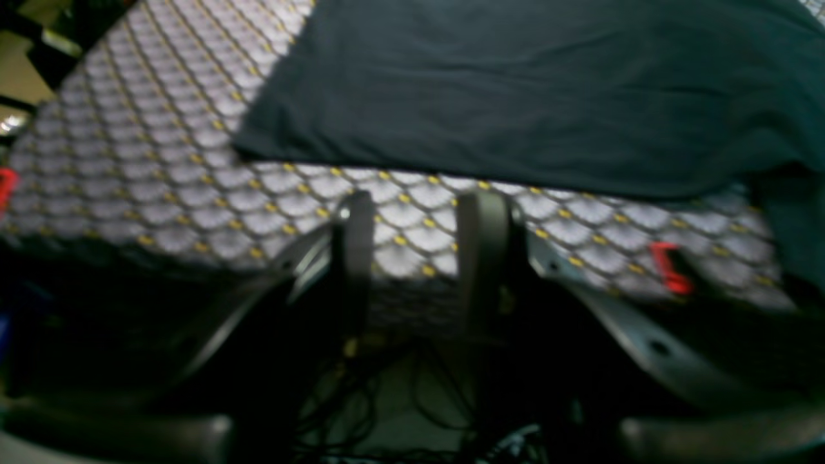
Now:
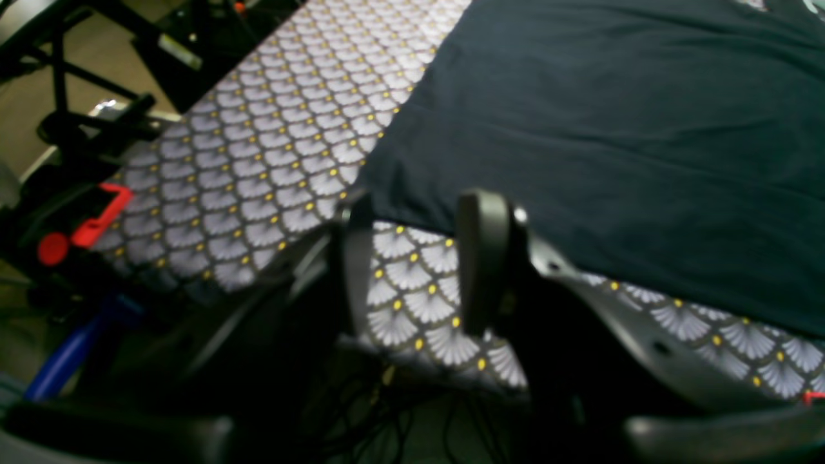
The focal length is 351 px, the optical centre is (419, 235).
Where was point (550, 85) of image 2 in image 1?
[426, 24]
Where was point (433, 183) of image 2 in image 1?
[316, 121]
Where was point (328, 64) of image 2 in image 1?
[203, 23]
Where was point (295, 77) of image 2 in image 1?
[168, 39]
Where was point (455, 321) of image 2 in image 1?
hidden
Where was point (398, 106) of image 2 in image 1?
[280, 57]
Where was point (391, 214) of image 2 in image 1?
[279, 155]
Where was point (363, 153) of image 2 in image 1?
[247, 104]
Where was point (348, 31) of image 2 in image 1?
out of view
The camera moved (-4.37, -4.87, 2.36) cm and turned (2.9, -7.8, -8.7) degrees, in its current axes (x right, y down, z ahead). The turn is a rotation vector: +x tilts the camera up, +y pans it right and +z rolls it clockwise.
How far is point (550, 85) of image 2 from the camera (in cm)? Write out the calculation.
Same point in image 1: (426, 24)
Lens distortion: small
Corrected for the turn = (426, 24) rotated by (-2.9, 7.8, 8.7) degrees = (504, 51)
Parallax in x = 504 − 550 = -46 px
Pixels from centre = 504 − 419 = 85 px
Depth = (focal length × move right − pixels from centre × move ahead) ÷ parallax = (351 × (-4.37) − 85 × 2.36) ÷ (-46) = (-1533.87 − 200.6) ÷ (-46) = -1734.47 ÷ (-46) = 37.7 cm
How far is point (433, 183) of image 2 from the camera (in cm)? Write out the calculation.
Same point in image 1: (316, 121)
Lens distortion: small
Corrected for the turn = (316, 121) rotated by (-2.9, 7.8, 8.7) degrees = (383, 133)
Parallax in x = 383 − 433 = -50 px
Pixels from centre = 383 − 419 = -36 px
Depth = (focal length × move right − pixels from centre × move ahead) ÷ parallax = (351 × (-4.37) − (-36) × 2.36) ÷ (-50) = (-1533.87 − (-84.96)) ÷ (-50) = -1448.91 ÷ (-50) = 29.0 cm
